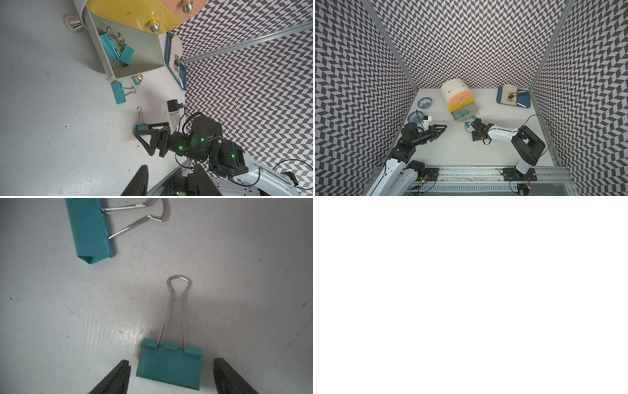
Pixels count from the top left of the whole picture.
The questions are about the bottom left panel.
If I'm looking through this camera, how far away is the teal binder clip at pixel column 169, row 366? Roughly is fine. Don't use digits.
nine centimetres

